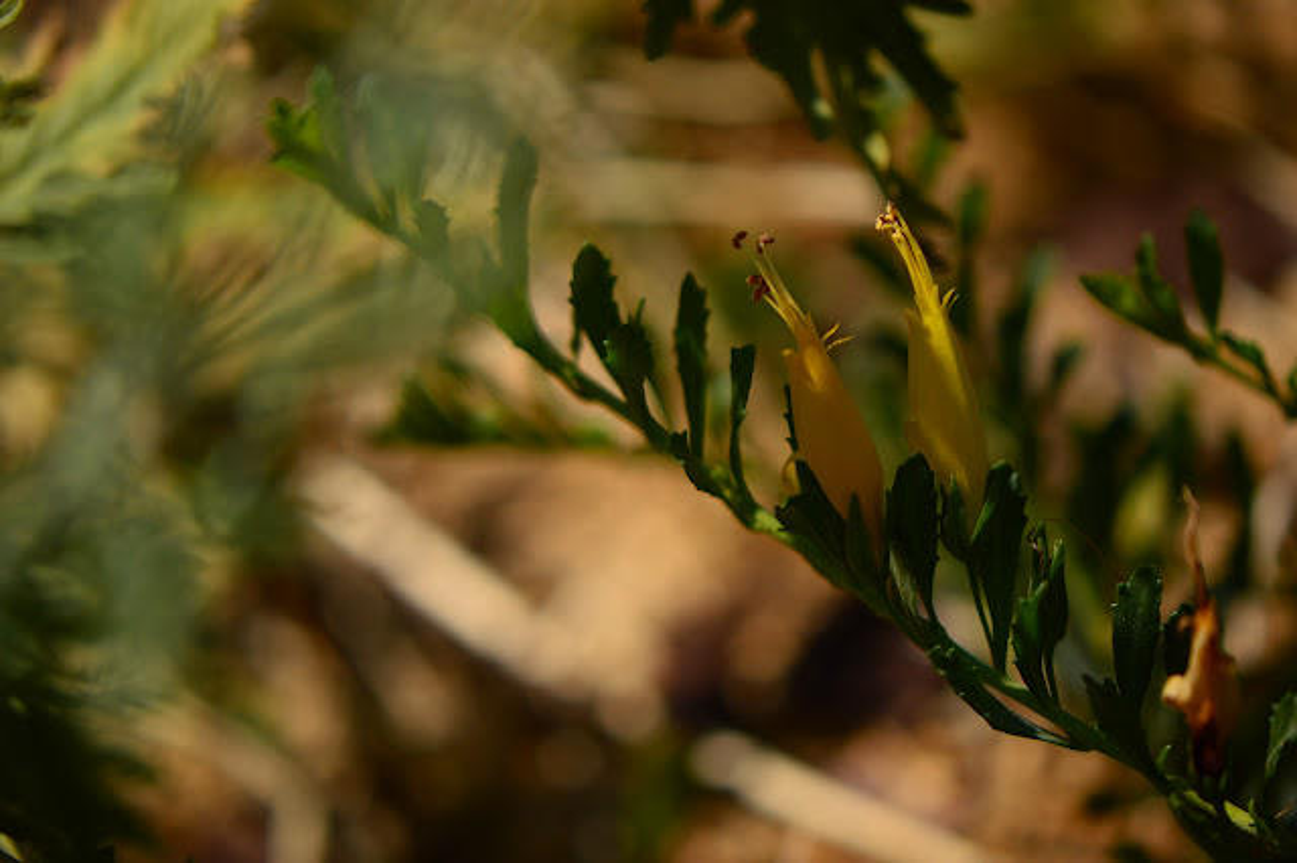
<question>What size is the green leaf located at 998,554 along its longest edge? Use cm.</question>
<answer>1.5cm.</answer>
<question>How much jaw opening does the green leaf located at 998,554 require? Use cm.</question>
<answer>0.4cm.</answer>
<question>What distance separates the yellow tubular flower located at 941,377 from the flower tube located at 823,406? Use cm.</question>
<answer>1.0cm.</answer>
